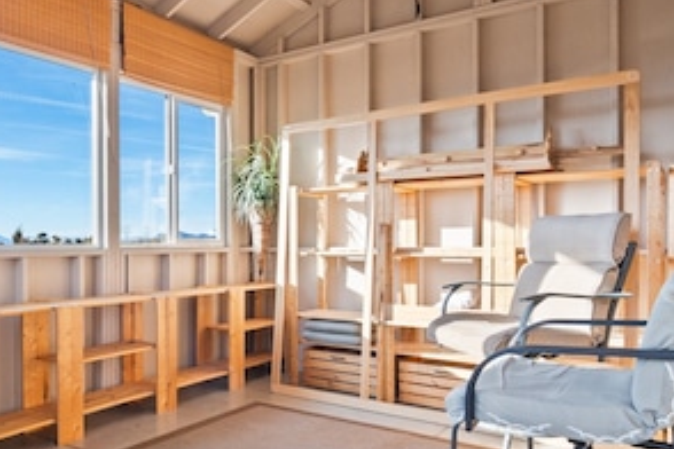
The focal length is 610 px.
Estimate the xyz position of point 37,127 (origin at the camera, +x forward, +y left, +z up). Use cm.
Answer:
(343, 181, 59)

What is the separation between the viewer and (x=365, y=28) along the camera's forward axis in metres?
4.87

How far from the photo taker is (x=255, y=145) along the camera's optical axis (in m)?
5.01

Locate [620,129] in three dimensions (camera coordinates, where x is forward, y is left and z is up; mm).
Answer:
(4140, -1661, 573)

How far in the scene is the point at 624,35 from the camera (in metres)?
4.18

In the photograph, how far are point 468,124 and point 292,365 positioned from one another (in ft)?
6.97

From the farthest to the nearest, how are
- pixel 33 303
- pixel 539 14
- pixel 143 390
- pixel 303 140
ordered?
1. pixel 303 140
2. pixel 539 14
3. pixel 143 390
4. pixel 33 303

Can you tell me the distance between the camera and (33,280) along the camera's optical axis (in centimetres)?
332

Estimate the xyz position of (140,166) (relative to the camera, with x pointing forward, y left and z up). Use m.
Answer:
(4.19, 1.42, 0.42)

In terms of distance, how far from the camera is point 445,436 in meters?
3.48

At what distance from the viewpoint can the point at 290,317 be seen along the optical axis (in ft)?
14.8

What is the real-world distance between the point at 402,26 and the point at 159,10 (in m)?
1.79

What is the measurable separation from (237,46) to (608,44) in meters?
2.67

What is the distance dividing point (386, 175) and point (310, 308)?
4.74 ft

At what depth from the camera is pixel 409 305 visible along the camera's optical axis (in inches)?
180

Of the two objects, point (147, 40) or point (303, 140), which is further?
point (303, 140)

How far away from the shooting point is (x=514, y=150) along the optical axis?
3930 millimetres

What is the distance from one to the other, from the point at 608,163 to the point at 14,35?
3582 mm

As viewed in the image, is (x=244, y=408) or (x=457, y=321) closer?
(x=457, y=321)

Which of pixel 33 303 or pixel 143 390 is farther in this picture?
pixel 143 390

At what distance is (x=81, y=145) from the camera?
370 centimetres

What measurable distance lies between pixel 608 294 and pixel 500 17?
2273 mm

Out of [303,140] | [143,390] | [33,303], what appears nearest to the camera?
[33,303]
